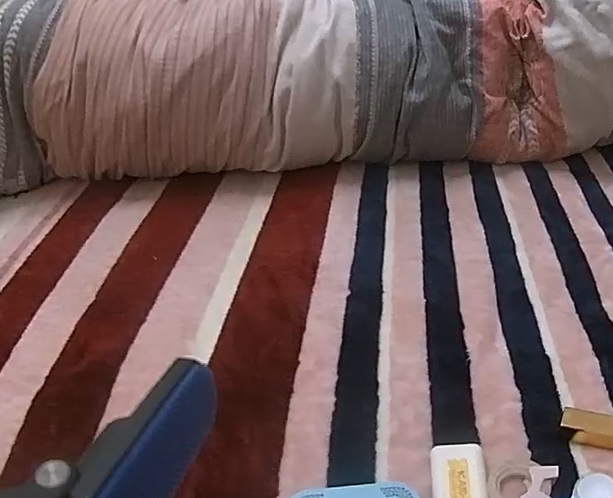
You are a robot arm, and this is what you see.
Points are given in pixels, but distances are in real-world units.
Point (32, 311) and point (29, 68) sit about 301 millimetres from each other.
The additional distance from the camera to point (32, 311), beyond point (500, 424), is 149 millimetres.
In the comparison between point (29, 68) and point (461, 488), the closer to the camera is point (461, 488).
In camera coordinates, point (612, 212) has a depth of 538 millimetres.
